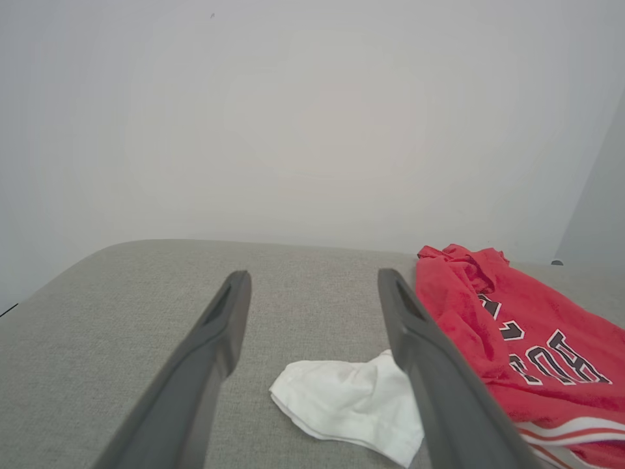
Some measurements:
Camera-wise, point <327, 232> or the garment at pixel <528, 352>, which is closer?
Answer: The garment at pixel <528, 352>.
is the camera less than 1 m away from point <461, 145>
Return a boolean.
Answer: True
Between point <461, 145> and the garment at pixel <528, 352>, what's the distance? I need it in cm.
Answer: 44.8 cm.
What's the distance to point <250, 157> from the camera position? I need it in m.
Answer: 0.605 m.
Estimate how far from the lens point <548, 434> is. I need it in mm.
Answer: 206 mm.
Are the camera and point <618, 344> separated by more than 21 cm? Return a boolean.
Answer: True
